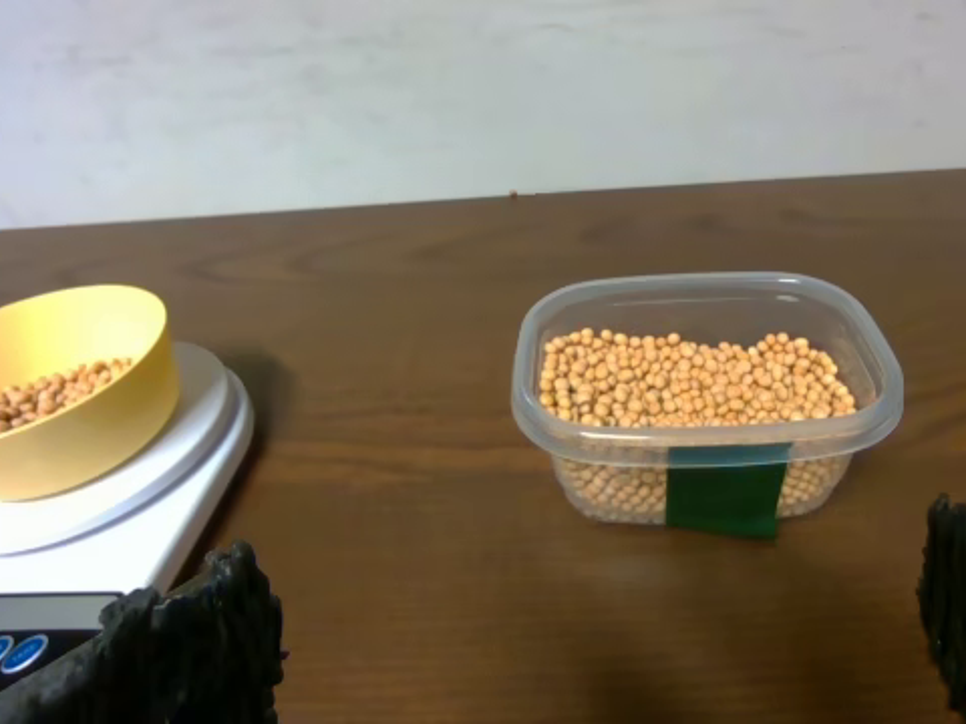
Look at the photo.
In this wrist-cam shot, is the scale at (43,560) on the left or the right side of the fingers? -> Left.
What is the Euclidean distance from the gripper fingertips to the pale yellow bowl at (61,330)? (Unit: inches) -> 14.3 inches.
Advance the TCP 4.3 inches along its approach direction: would it remain short of the scale? Answer yes or no. -> Yes.
